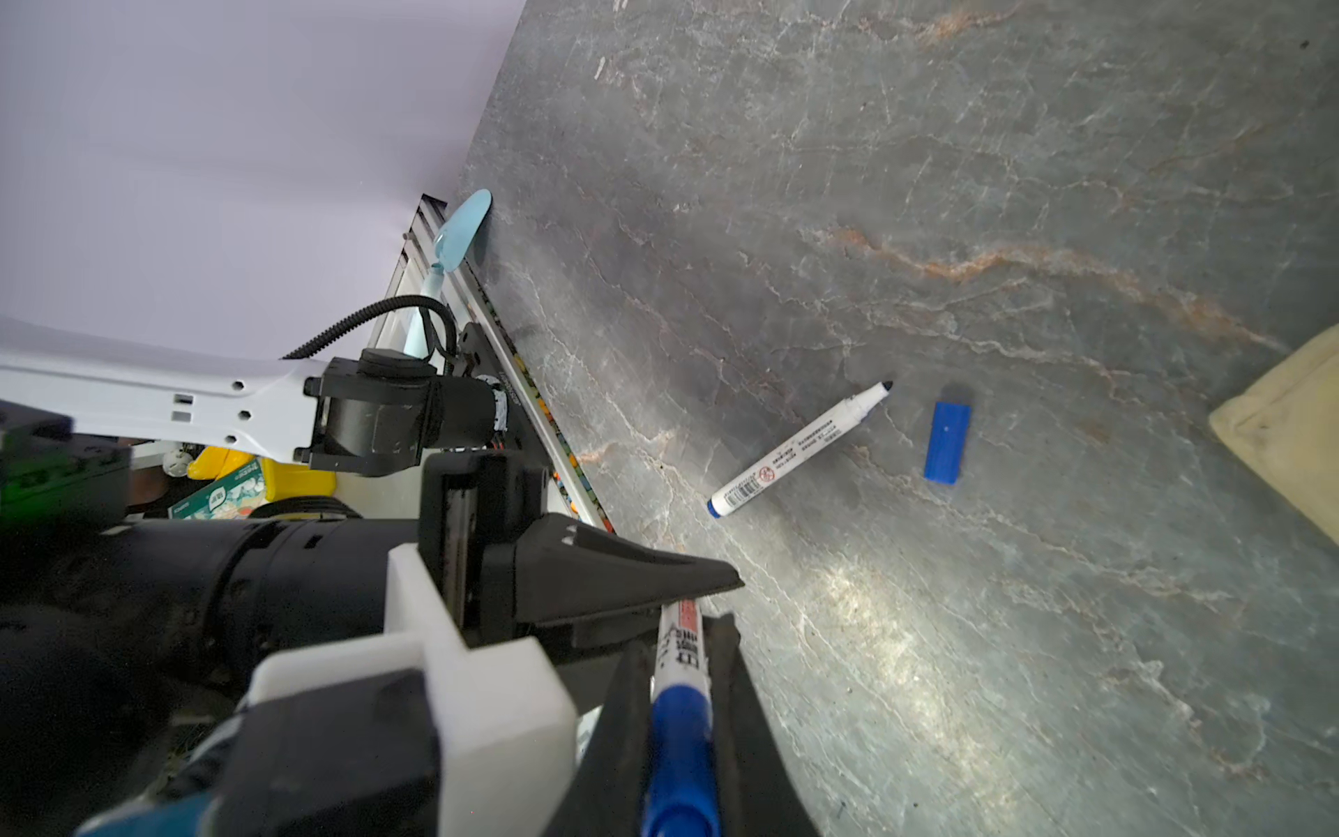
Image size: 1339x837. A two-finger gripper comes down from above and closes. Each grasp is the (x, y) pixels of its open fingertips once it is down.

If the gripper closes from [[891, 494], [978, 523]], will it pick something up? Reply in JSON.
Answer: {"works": false, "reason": "misses"}

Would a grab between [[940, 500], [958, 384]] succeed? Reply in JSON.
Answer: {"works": true}

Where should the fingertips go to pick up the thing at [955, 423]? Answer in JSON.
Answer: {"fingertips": [[907, 434], [994, 453]]}

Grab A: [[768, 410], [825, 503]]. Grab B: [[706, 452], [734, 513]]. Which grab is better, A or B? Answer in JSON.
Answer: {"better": "A", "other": "off_balance"}

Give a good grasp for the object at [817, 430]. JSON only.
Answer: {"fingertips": [[779, 426], [812, 484]]}

